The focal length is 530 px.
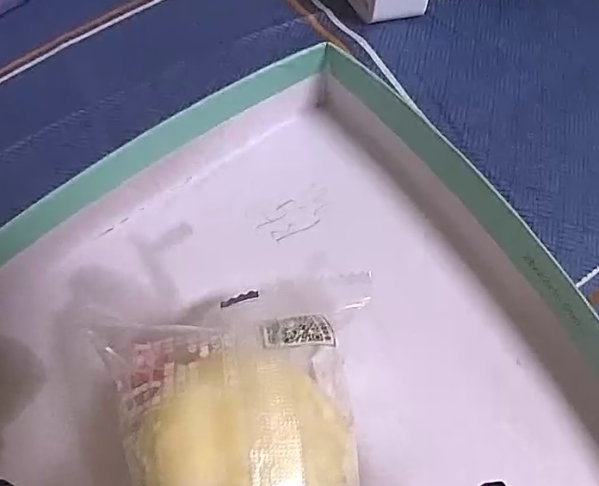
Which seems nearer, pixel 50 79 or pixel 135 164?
pixel 135 164

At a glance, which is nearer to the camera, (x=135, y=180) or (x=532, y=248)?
(x=532, y=248)

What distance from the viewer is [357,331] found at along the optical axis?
167 mm

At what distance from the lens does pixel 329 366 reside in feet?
0.407

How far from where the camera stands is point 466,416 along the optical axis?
154 millimetres

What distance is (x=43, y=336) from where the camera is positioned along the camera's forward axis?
169mm

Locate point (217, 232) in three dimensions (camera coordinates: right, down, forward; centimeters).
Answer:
(-2.9, -0.4, 18.5)

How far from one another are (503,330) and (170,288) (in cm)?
11.4

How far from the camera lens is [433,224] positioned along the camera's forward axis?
184 mm

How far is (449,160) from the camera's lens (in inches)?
6.57

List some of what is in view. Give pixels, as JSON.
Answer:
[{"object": "clear-wrapped yellow bun", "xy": [252, 454]}]

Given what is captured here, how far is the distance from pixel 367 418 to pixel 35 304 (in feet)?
0.404

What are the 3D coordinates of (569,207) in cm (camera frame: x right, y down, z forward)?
(10.6, -1.7, 19.0)

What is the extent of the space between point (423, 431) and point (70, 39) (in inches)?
9.62

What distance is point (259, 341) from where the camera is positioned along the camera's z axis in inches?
4.99

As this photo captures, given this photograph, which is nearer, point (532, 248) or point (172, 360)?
point (172, 360)

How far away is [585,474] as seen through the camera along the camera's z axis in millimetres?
143
